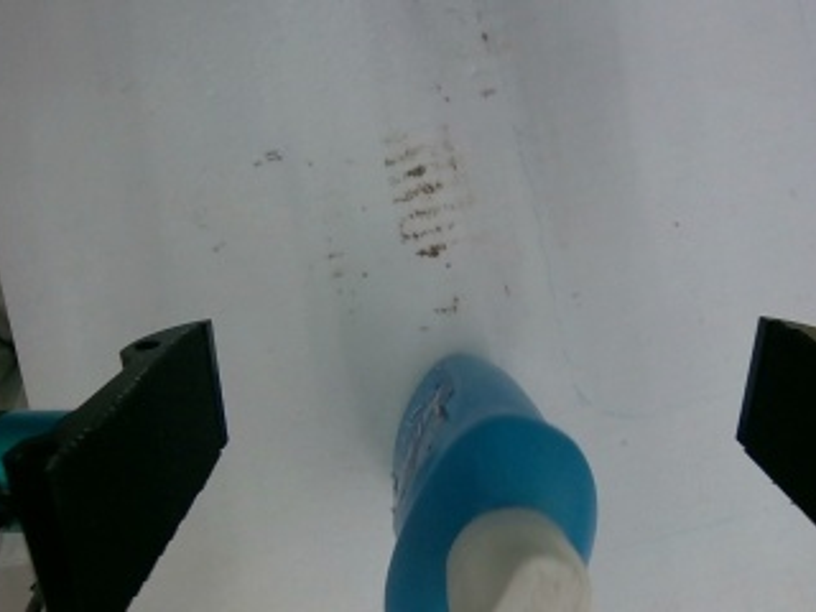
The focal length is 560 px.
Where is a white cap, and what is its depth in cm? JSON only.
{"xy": [516, 567], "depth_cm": 11.6}
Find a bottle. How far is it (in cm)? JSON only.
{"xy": [493, 478], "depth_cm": 14.3}
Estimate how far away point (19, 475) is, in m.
0.058
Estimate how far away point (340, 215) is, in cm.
31.1
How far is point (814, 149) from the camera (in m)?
0.319
